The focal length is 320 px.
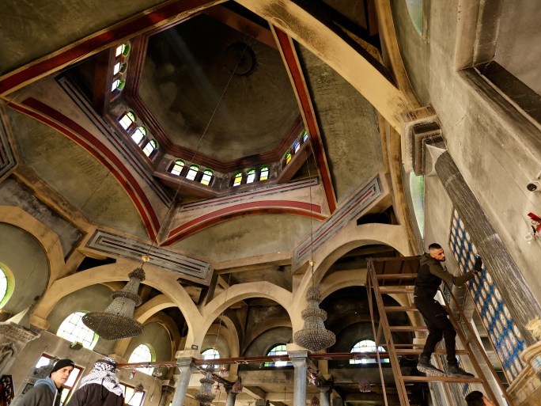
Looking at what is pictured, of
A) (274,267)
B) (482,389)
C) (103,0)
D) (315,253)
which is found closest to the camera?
(482,389)

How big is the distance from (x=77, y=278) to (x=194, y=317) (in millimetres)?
3289

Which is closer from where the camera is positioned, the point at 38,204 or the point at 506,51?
the point at 506,51

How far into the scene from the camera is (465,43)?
8.76 ft

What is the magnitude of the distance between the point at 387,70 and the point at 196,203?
8568mm

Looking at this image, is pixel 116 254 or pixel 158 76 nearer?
pixel 116 254

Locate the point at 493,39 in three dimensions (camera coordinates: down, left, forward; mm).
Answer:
(-1357, -1855, 2651)

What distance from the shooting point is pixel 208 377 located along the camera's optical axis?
343 inches

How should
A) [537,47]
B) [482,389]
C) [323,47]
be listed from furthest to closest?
[323,47] → [482,389] → [537,47]

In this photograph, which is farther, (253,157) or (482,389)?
(253,157)

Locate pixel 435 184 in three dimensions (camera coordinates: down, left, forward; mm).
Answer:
(-227, -1974, 3826)

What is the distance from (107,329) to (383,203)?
5886mm

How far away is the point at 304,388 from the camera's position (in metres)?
7.01

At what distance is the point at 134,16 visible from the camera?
6.51 meters

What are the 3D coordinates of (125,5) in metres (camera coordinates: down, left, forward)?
(-3.85, 2.82, 6.40)

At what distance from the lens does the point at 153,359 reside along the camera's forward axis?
1151 centimetres

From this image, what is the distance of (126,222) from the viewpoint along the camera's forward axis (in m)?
10.3

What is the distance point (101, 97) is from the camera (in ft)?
31.8

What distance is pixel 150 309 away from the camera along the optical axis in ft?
34.7

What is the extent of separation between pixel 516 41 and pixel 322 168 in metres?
5.69

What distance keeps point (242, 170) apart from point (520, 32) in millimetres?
10652

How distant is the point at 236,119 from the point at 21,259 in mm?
8942

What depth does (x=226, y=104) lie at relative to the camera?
13971 millimetres
